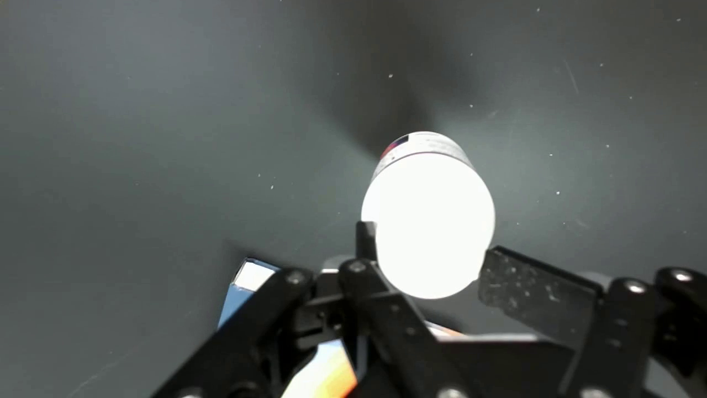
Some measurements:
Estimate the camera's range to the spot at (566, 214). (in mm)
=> 317 millimetres
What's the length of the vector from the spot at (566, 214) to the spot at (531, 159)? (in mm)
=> 56 millimetres
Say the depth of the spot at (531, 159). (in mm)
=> 302 millimetres
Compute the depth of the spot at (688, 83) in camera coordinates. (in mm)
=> 279 millimetres
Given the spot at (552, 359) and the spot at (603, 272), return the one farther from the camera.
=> The spot at (603, 272)
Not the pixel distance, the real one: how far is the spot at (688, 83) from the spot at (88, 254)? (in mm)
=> 477 millimetres
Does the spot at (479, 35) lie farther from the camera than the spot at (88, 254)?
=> No
